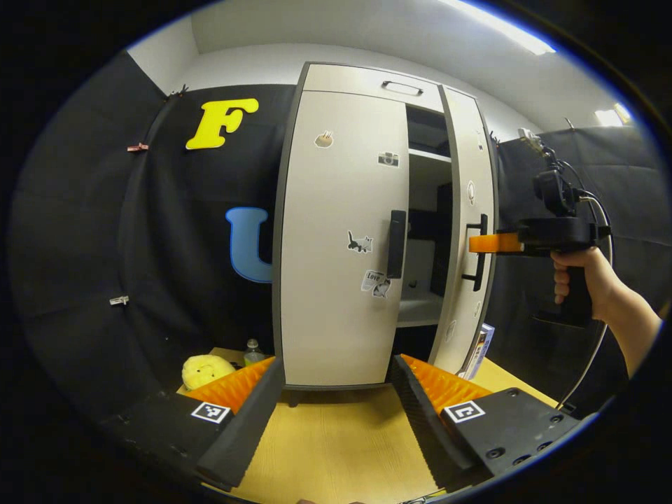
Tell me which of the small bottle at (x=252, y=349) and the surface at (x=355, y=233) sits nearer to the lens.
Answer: surface at (x=355, y=233)
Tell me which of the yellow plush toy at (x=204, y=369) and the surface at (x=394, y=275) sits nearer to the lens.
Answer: surface at (x=394, y=275)
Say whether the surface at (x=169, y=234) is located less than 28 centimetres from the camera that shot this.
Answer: no
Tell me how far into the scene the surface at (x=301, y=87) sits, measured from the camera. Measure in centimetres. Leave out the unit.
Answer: 40.5
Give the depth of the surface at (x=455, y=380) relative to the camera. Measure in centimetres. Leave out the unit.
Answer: 9.6
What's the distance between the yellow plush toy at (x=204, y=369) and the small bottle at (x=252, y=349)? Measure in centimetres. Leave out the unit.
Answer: 18.0
